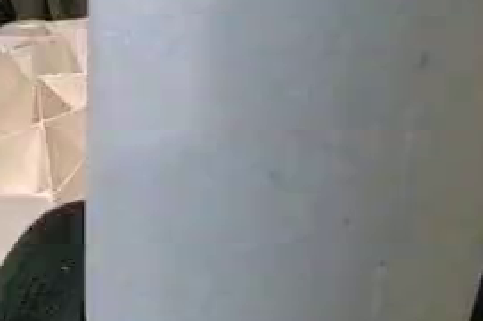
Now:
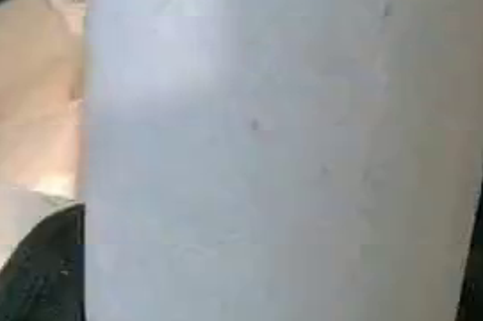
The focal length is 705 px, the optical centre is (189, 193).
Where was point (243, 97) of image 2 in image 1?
moved
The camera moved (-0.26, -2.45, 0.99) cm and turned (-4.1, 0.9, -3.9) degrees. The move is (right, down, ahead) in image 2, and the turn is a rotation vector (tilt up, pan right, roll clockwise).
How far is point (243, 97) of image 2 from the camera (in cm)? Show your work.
Match in image 1: it moved, so can't triangulate
Depth by eye: about 6.1 cm
